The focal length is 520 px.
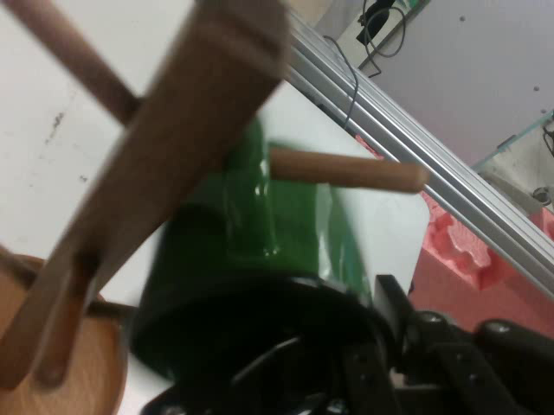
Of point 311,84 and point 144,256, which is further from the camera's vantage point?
point 311,84

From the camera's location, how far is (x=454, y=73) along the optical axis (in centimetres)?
102.1

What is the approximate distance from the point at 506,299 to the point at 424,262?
7.20 inches

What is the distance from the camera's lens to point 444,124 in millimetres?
1087

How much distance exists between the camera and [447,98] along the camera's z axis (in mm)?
1054

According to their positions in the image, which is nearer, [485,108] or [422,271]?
[485,108]

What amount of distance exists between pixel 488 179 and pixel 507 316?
3.630 feet

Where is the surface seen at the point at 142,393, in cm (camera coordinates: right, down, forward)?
(-9.9, 13.7, 38.7)

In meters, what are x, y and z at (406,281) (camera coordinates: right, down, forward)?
(0.148, 0.086, 0.605)

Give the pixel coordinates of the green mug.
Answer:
(290, 229)

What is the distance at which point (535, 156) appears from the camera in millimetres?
2566

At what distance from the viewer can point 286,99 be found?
0.670 m

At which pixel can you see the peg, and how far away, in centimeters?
(345, 169), 14.0 centimeters

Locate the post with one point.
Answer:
[173, 147]

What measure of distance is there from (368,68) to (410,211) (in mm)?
493

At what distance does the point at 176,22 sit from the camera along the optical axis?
630 millimetres

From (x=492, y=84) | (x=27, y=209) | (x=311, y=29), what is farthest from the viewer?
(x=492, y=84)

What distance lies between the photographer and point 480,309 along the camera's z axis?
115.4cm

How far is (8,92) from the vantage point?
17.92 inches

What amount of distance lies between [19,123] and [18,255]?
12.7cm
